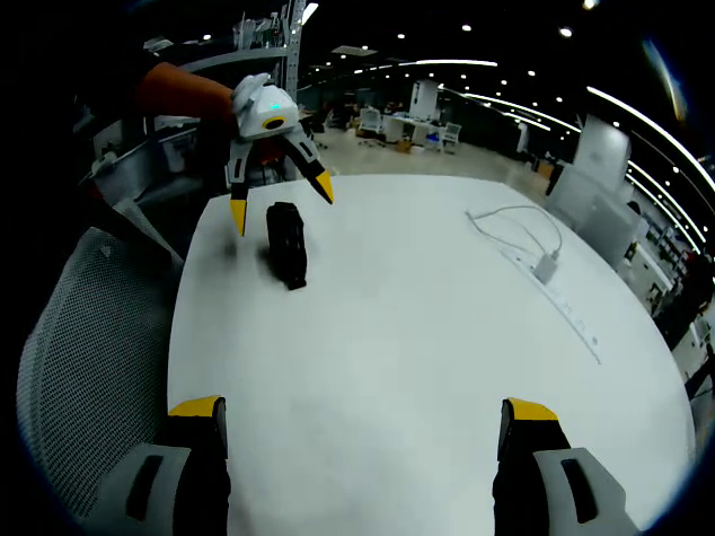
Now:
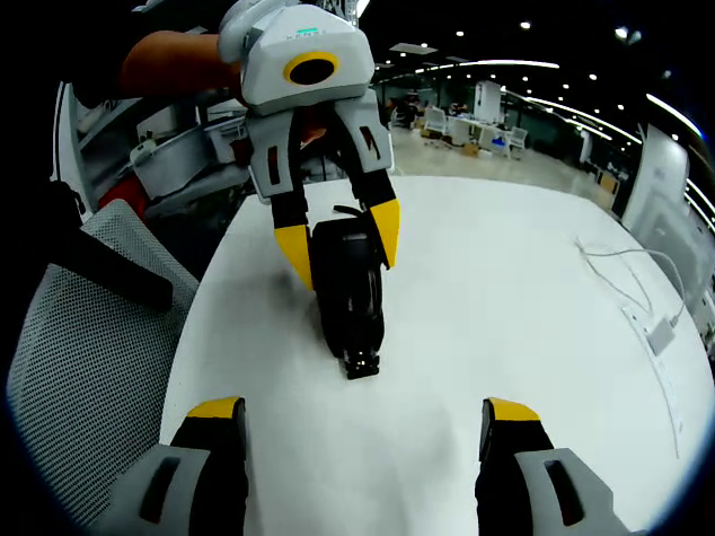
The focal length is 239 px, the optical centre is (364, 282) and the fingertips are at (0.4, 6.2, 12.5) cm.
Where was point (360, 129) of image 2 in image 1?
[299, 143]
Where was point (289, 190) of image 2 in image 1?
[242, 181]
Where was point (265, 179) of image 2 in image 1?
[232, 175]
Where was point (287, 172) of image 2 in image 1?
[243, 172]
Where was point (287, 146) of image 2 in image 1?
[246, 158]
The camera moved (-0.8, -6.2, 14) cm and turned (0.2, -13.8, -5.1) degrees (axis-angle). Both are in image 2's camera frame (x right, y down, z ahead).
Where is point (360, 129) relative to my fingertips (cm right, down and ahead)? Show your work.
In image 1: (299, 143)
Lens distortion: too large to triangulate
Depth by eye ≈ 13.6 cm
Right of the camera ≈ -0.3 cm
Down from the camera ≈ -10.3 cm
From the fingertips = (right, down, depth) − fingertips = (-0.3, -10.3, 13.6) − (0.4, 6.2, 12.5) = (-0.7, -16.5, 1.1) cm
Between the fingers? no
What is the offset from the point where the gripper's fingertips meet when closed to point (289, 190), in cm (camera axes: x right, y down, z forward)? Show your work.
In image 1: (242, 181)
Lens distortion: too large to triangulate
Depth by eye ≈ 14.4 cm
Right of the camera ≈ -5.0 cm
Down from the camera ≈ -6.1 cm
From the fingertips = (right, down, depth) − fingertips = (-5.0, -6.1, 14.4) − (0.4, 6.2, 12.5) = (-5.4, -12.3, 1.9) cm
Between the fingers? no
